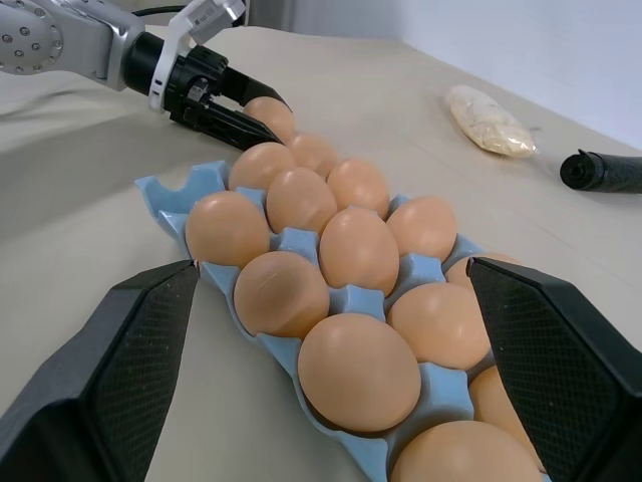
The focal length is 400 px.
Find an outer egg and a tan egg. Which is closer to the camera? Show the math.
Outer egg: pixel (226, 228), depth ~ 19.0 cm
Tan egg: pixel (359, 377), depth ~ 14.1 cm
Depths: 14.1 < 19.0
Closer: tan egg
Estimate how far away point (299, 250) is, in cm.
19.9
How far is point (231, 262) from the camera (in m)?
0.188
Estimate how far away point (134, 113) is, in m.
0.364
